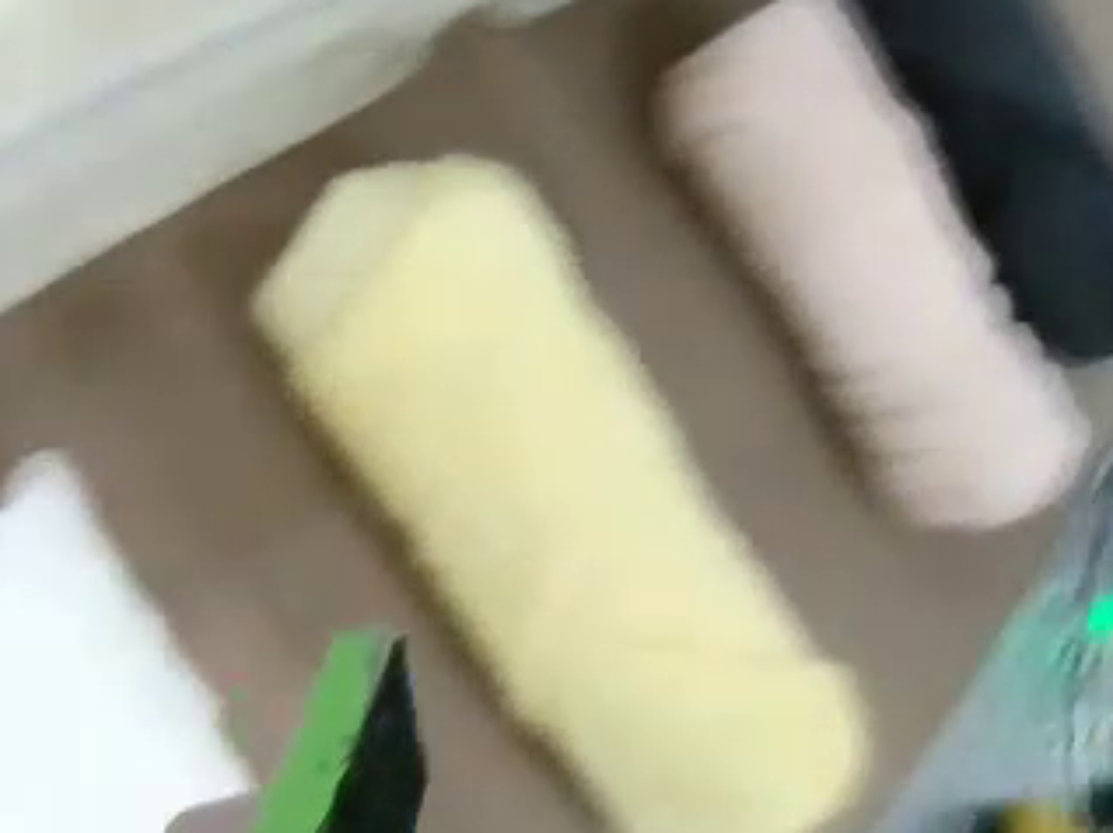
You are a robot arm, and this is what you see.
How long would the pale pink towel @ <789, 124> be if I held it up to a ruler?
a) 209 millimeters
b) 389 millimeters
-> a
